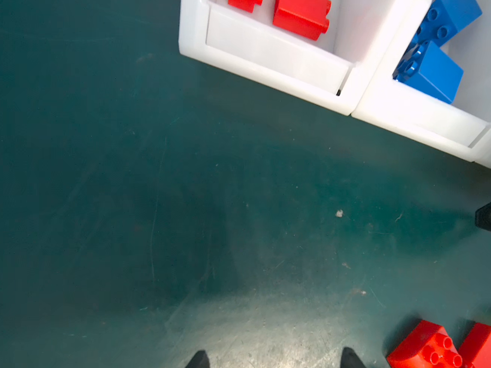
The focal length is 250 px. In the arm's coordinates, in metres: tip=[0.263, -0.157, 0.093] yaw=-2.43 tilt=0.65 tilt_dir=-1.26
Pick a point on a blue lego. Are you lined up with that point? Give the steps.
Blue lego: at (454, 10)
Where the gripper would land if lowered straight down: (242, 293)
Error right in the picture ≈ 0.166 m
Error up in the picture ≈ 0.209 m
Picture right, in the arm's axes = (cos(yaw), sin(yaw)) = (cos(-2.43), sin(-2.43)) = (-0.757, -0.653)
Picture up, in the arm's axes = (-sin(yaw), cos(yaw)) = (0.653, -0.757)
Move = error right · picture right + error up · picture up = 0.166 · (-0.757, -0.653) + 0.209 · (0.653, -0.757) = (0.011, -0.267) m
Goal = tip + move = (0.263, -0.157) + (0.011, -0.267) = (0.274, -0.424) m
Distance to move = √(0.011² + (-0.267)²) = 0.267 m
Lined up (within 0.02 m)? 0.267 ≥ 0.02, so no
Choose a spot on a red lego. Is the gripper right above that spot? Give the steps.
Red lego: at (302, 6)
Where the gripper would land if lowered straight down: (242, 293)
Error right in the picture ≈ 0.039 m
Error up in the picture ≈ 0.197 m
Picture right, in the arm's axes = (cos(yaw), sin(yaw)) = (cos(-2.43), sin(-2.43)) = (-0.757, -0.653)
Picture up, in the arm's axes = (-sin(yaw), cos(yaw)) = (0.653, -0.757)
Move = error right · picture right + error up · picture up = 0.039 · (-0.757, -0.653) + 0.197 · (0.653, -0.757) = (0.099, -0.175) m
Goal = tip + move = (0.263, -0.157) + (0.099, -0.175) = (0.362, -0.332) m
Distance to move = √(0.099² + (-0.175)²) = 0.201 m
Lined up (within 0.02 m)? 0.201 ≥ 0.02, so no
